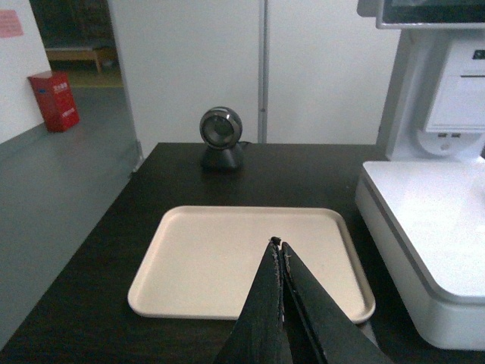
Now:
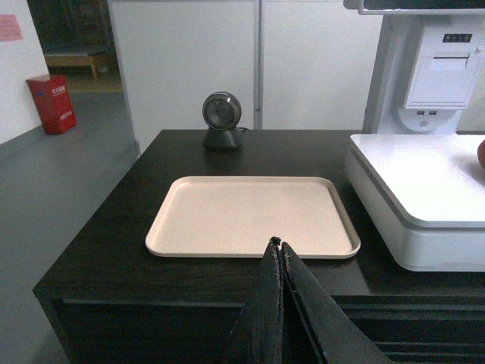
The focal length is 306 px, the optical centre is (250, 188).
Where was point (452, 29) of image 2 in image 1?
[484, 45]
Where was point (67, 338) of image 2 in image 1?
out of view
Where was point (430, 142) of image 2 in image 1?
[454, 173]
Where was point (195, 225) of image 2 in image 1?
[187, 271]
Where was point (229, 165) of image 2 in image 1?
[228, 190]
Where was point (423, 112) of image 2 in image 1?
[445, 135]
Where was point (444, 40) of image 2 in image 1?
[474, 57]
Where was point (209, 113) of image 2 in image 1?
[207, 130]
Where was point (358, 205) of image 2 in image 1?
[370, 246]
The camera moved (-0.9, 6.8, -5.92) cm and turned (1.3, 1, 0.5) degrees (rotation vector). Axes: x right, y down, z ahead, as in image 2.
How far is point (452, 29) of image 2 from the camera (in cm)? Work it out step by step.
In image 1: (484, 45)
Lens distortion: small
Without the rotation = (484, 45) rotated by (-1.3, -1, -0.5) degrees = (472, 53)
Shift in y = 53 - 29 = 24 px
Pixels from centre = 53 - 188 = -135 px
Depth = (focal length * move down - pixels from centre * move ahead) / shift = (306 * 6.8 - (-135) * (-5.92)) / 24 = (2080.8 - 799.2) / 24 = 1281.6 / 24 = 53.4 cm
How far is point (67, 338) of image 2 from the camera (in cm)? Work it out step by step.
In image 1: out of view, so can't triangulate
Depth ≈ 40.3 cm
